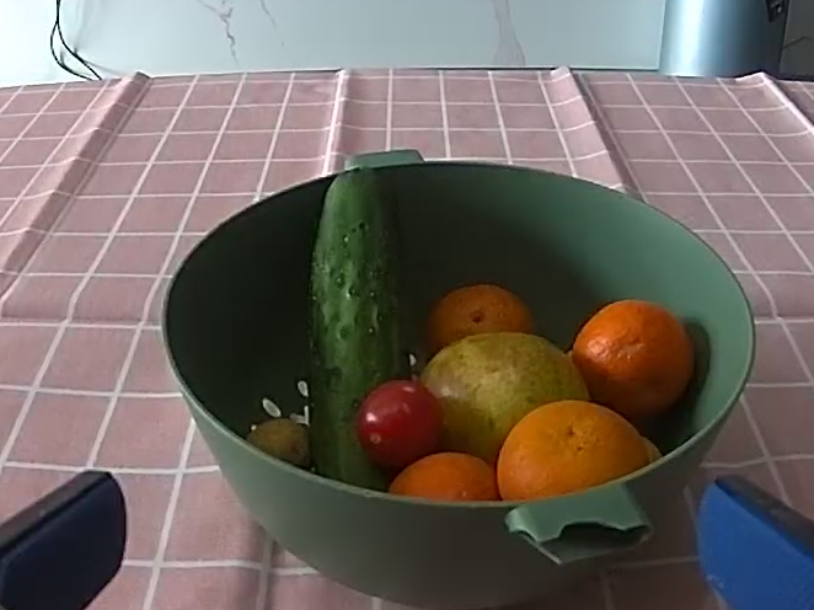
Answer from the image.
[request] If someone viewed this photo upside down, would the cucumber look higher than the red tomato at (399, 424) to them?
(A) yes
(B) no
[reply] (B)
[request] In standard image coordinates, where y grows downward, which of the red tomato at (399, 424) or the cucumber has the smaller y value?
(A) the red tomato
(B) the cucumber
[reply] (B)
